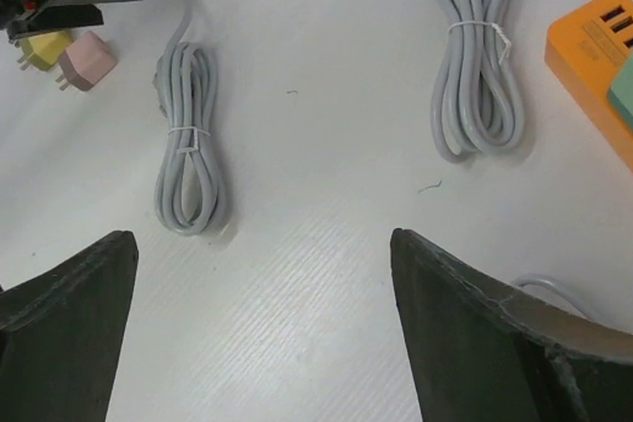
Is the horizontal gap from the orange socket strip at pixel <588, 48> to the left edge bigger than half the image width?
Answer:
yes
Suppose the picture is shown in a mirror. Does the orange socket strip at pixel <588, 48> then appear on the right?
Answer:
no
